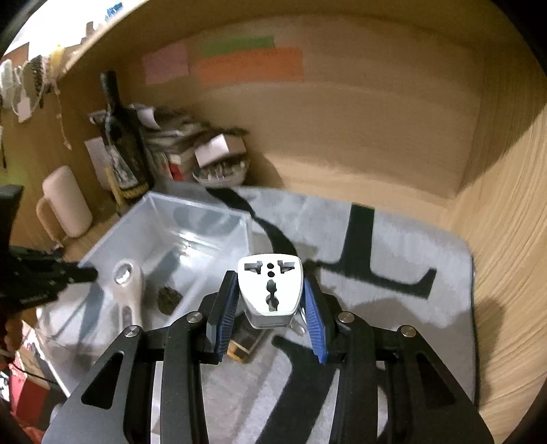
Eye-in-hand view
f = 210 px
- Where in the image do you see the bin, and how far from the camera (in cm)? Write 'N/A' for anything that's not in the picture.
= (218, 210), 23 cm
